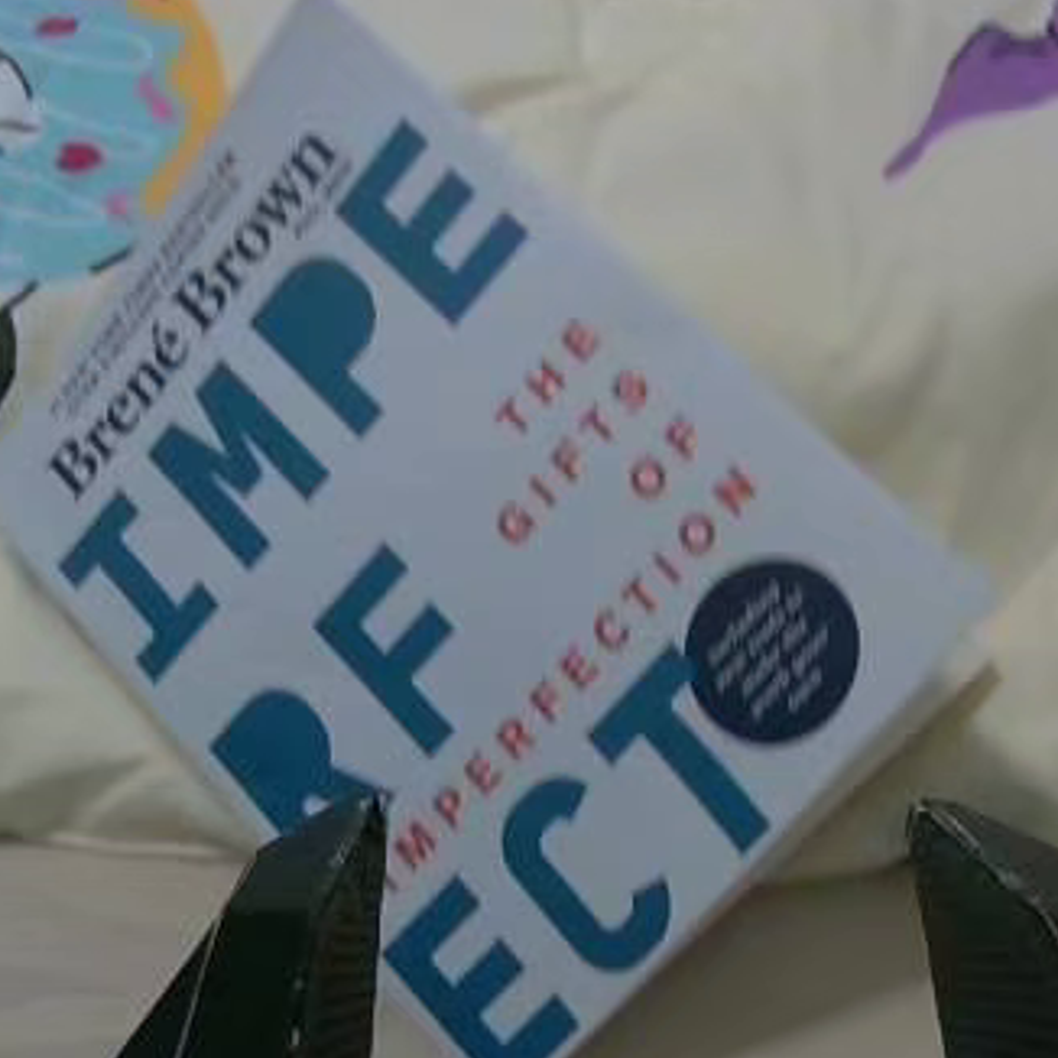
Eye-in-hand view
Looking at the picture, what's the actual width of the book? 13.7 cm
